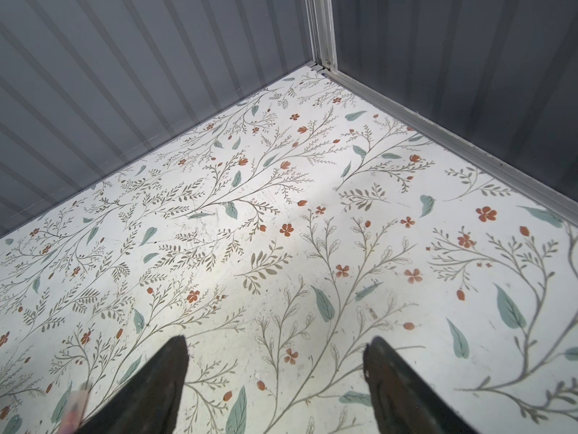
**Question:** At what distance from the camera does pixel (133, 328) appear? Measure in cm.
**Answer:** 26.6 cm.

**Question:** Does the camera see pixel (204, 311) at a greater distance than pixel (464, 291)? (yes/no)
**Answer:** Yes.

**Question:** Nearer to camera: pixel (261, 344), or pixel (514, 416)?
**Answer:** Pixel (514, 416).

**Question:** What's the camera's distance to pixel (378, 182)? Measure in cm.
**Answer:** 29.3 cm.

